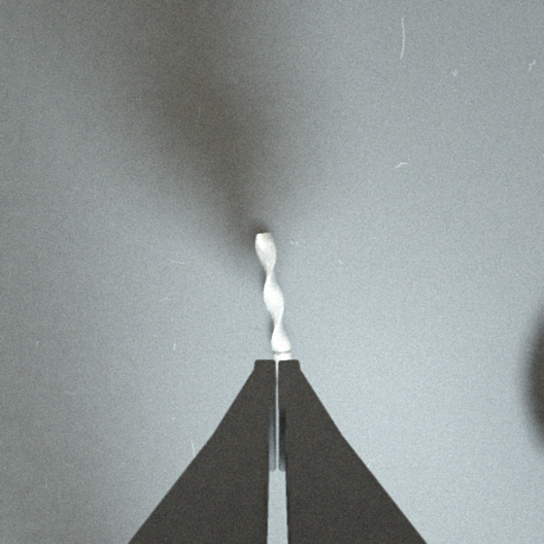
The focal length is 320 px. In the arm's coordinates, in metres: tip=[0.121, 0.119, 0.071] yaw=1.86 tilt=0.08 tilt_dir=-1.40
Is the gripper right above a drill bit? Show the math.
Drill bit: pixel (273, 298)
Where the gripper would land: (286, 325)
Offset right in the image ≈ -0.007 m
Offset up in the image ≈ 0.017 m
Image right, in the arm's axes = (cos(yaw), sin(yaw)) = (cos(1.86), sin(1.86)) = (-0.285, 0.958)
Image up, in the arm's axes = (-sin(yaw), cos(yaw)) = (-0.958, -0.285)
Move = offset right × image right + offset up × image up = -0.007 × (-0.285, 0.958) + 0.017 × (-0.958, -0.285) = (-0.014, -0.012) m
Goal = tip + move = (0.121, 0.119) + (-0.014, -0.012) = (0.107, 0.107) m
Distance to move = √((-0.014)² + (-0.012)²) = 0.018 m
Lined up (within 0.02 m)? 0.018 < 0.02, so yes
